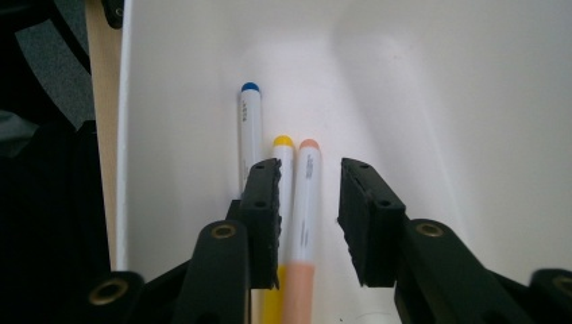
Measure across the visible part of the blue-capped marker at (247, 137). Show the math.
True size ≈ 1.7 cm
Edges: (237, 137), (262, 137)
Size in the image = 262 − 237 = 25 px
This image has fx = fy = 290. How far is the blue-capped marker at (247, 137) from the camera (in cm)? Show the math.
Depth = focal length × true size ÷ size in the image = 290 × 1.7 ÷ 25 = 19.7 cm
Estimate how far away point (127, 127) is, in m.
0.07
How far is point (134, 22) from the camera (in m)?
0.09
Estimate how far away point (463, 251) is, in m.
0.06
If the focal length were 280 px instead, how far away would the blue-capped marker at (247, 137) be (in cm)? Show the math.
Depth = focal length × true size ÷ size in the image = 280 × 1.7 ÷ 25 = 19.0 cm
